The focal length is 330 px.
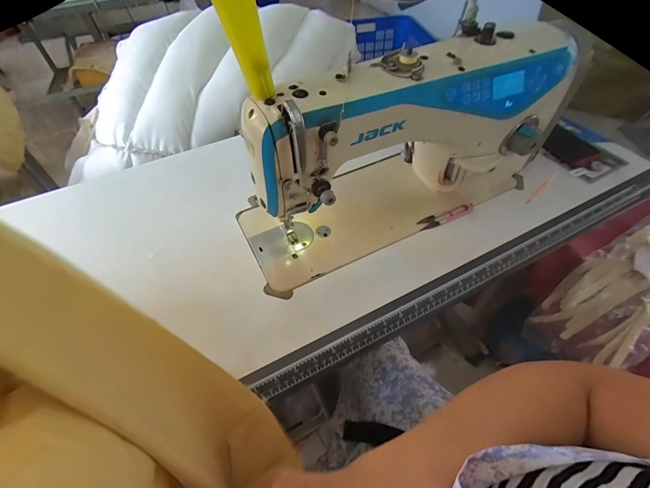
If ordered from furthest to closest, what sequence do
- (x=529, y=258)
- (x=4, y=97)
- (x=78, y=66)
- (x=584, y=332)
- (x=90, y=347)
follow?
(x=78, y=66) → (x=4, y=97) → (x=584, y=332) → (x=529, y=258) → (x=90, y=347)

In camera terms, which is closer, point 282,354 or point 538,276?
point 282,354

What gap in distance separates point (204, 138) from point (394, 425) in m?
0.692

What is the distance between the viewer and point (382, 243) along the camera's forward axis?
50.6cm

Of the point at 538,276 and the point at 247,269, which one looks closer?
the point at 247,269

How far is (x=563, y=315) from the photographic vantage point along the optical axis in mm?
691

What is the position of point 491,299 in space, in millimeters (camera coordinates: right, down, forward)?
(516, 173, 1014)

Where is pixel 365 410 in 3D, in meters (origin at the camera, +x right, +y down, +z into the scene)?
(0.070, 0.286, 0.566)

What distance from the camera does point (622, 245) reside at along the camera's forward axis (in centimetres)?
69.3

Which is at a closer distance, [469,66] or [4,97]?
[469,66]

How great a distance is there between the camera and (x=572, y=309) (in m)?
0.674

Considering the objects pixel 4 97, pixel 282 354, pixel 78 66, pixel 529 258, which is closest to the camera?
pixel 282 354

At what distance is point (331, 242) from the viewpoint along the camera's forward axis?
20.23 inches

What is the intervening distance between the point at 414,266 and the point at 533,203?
24.9 centimetres

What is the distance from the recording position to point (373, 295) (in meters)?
0.471

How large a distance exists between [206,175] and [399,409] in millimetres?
557

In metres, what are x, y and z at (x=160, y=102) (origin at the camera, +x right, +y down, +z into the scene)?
(-0.360, -0.311, 0.718)

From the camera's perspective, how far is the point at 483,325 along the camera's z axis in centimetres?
106.1

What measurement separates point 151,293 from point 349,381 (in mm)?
374

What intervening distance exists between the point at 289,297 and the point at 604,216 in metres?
0.531

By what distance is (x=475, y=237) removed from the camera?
538 mm

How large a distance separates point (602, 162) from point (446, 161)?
12.13 inches

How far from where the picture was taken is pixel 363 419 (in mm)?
571
